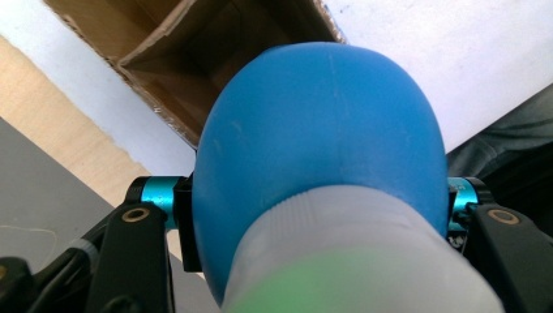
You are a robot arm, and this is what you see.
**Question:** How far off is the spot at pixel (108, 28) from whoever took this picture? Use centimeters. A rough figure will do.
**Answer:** Estimated at 16cm.

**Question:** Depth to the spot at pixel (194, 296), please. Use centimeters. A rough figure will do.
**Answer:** Roughly 129cm.

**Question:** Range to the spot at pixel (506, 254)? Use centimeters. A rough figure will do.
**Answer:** Approximately 7cm.

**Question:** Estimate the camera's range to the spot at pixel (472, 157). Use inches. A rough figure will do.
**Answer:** Close to 20in.

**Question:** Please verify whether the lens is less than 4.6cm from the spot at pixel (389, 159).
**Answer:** no

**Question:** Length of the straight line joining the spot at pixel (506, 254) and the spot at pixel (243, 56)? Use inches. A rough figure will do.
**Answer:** approx 11in

